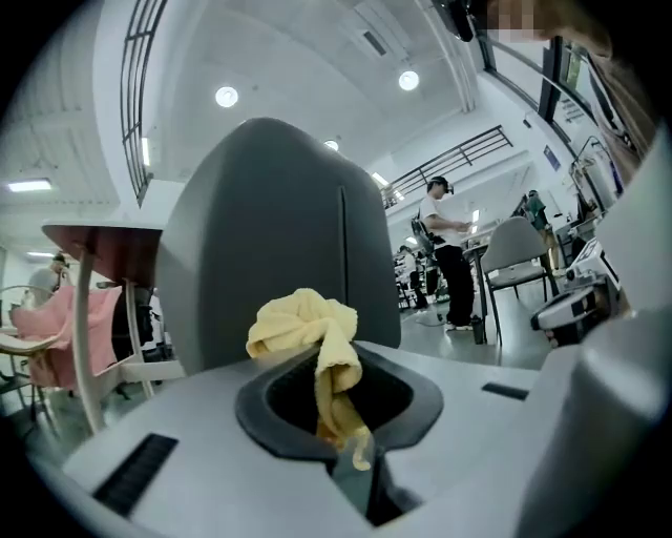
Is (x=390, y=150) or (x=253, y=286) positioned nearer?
(x=253, y=286)

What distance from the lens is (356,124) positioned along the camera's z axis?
13.435ft

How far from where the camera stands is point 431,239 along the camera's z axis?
1.434 meters

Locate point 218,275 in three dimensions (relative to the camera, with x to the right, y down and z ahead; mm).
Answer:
(-101, 8, 121)

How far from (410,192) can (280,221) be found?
5.121m

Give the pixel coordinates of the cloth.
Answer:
(310,331)

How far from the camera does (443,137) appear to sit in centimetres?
333.2

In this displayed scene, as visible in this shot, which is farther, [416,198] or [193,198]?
[416,198]

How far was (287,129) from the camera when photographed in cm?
17.7

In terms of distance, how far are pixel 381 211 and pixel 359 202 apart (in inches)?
3.27

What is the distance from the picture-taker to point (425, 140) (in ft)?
12.231

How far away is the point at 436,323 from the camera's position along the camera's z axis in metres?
1.840

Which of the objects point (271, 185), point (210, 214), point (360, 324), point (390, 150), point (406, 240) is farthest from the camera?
point (406, 240)

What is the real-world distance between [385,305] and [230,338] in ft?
0.867

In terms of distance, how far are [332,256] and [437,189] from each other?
1837mm

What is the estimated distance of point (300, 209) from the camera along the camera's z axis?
184mm

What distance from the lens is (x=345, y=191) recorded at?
0.247 meters

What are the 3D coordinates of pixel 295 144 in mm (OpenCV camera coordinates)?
(-54, -169, 186)
